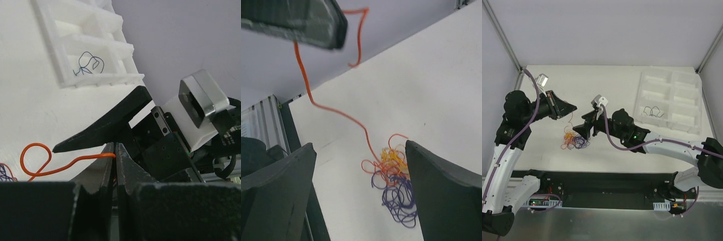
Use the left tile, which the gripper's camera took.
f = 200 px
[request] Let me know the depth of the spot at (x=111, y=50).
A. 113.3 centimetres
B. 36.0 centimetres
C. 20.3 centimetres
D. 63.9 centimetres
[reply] D.
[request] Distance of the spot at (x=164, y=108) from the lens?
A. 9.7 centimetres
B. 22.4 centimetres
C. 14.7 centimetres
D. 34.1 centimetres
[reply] B.
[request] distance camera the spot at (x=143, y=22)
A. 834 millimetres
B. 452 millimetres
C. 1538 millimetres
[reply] A.
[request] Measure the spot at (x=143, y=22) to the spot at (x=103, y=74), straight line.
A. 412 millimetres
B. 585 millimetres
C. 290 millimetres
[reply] A.
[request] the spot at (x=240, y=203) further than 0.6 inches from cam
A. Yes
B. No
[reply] A.
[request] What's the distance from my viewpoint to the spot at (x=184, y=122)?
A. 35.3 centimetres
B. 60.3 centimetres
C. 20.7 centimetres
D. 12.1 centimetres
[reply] C.
